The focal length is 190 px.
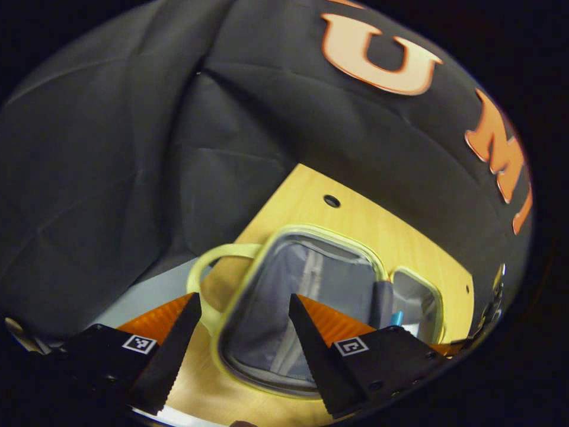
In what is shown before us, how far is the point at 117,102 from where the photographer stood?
27.7cm

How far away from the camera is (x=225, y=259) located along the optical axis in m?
0.294

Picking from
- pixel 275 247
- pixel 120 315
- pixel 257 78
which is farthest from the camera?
pixel 120 315

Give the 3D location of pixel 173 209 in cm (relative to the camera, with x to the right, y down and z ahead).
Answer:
(-54.2, -2.7, 81.6)

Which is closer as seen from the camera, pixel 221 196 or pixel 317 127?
pixel 317 127

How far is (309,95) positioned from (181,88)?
0.428m

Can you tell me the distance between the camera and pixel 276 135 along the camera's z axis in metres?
0.624

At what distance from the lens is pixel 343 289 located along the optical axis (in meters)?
0.312

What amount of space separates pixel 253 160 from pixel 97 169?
563 mm

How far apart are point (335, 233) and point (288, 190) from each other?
232 mm

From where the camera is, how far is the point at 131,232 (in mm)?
643

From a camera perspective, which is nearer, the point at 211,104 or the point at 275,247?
the point at 275,247

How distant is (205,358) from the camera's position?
16.4cm

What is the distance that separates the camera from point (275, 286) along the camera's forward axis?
275mm

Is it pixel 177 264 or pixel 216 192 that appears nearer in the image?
pixel 216 192

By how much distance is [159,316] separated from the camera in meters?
0.082

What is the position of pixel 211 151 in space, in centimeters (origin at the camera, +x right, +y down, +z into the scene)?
(-27.1, -27.7, 65.9)

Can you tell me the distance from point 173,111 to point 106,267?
845 millimetres

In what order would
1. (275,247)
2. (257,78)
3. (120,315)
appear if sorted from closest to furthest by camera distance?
(275,247) < (257,78) < (120,315)

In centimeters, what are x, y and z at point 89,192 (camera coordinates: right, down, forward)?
(-59.9, -8.3, 35.3)

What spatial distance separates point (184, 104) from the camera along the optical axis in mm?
510

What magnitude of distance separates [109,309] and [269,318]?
4.162ft

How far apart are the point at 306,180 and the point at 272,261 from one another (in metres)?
0.399
